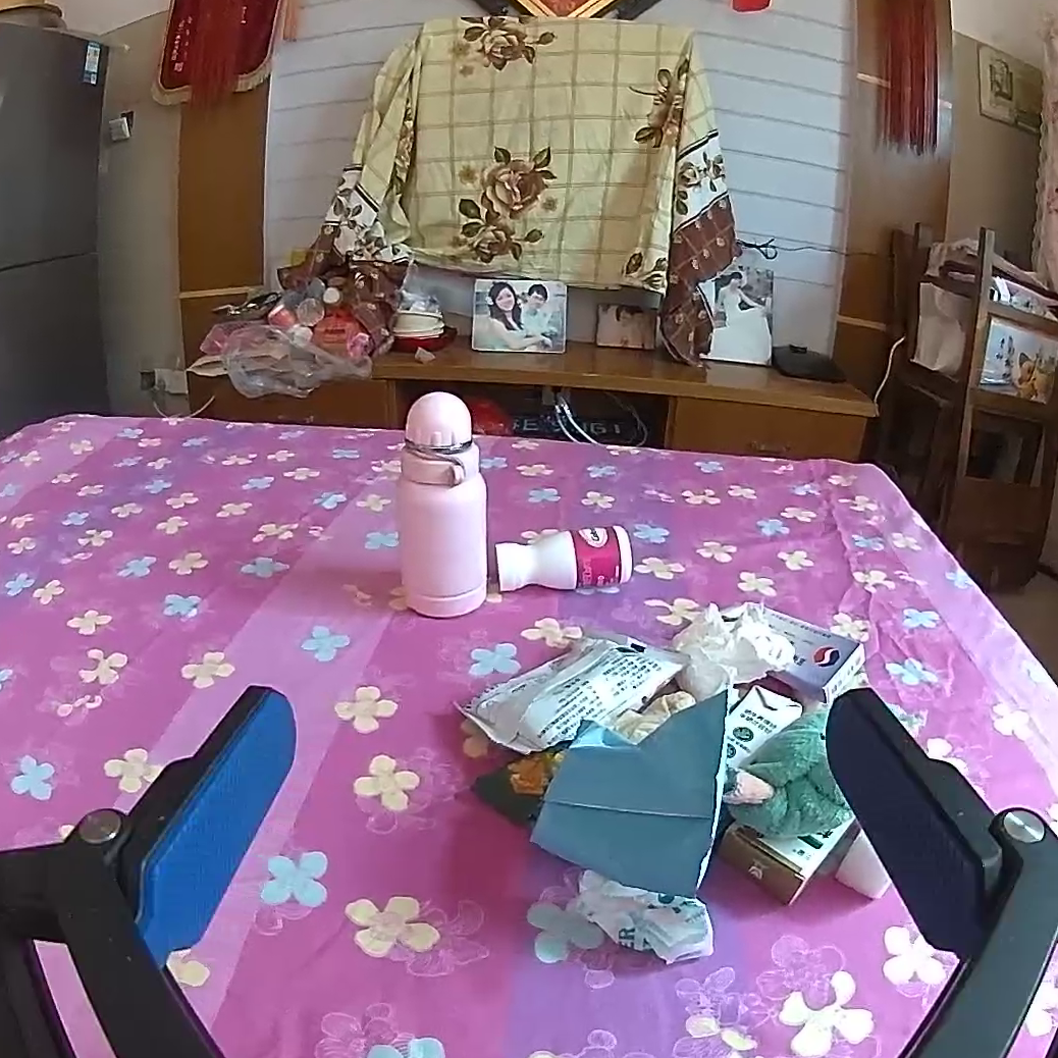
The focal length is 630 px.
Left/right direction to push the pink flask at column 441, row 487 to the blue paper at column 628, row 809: right.
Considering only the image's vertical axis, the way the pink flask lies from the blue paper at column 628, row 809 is up.
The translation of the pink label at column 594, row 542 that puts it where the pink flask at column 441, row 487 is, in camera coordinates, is 0.112 meters left, 0.042 meters up and 0.072 meters back.
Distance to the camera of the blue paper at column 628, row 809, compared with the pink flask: closer.
